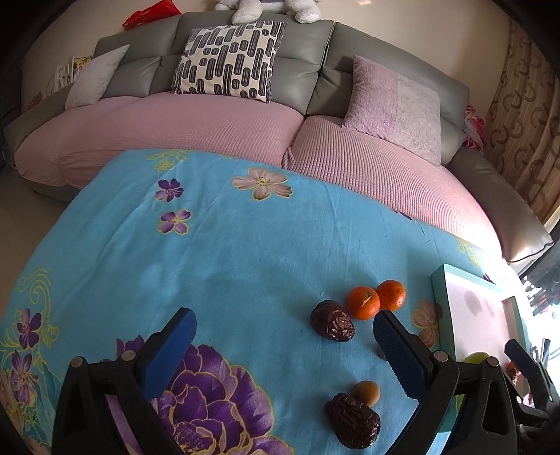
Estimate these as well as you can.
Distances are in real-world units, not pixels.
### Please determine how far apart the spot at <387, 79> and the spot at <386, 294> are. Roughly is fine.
My estimate is 78 centimetres.

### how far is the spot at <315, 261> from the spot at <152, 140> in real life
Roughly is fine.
Close to 44 centimetres.

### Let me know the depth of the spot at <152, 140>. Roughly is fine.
Roughly 37 centimetres from the viewpoint.

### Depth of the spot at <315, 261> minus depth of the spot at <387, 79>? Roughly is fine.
Looks like -29 centimetres.

